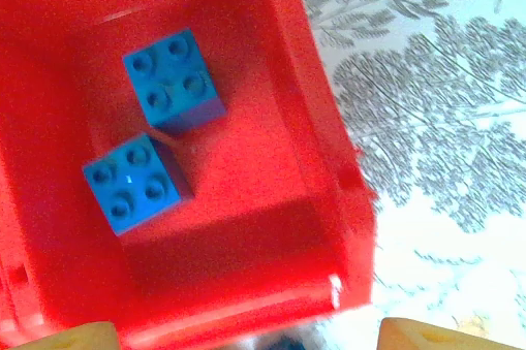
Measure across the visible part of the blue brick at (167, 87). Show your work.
Physical size ≈ 3.1 cm
Endpoints: (138, 100), (208, 71)
Size in the image = √((208 - 138)² + (100 - 71)²) = 76 px
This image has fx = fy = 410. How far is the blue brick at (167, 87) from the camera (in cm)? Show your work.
Distance from the camera = focal length × physical size / size in the image = 410 × 3.1 / 76 = 16.7 cm
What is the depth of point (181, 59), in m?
0.164
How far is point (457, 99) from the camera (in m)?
0.200
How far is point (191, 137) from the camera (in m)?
0.205
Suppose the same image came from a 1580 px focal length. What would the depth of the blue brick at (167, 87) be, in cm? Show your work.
Distance from the camera = focal length × physical size / size in the image = 1580 × 3.1 / 76 = 64.4 cm
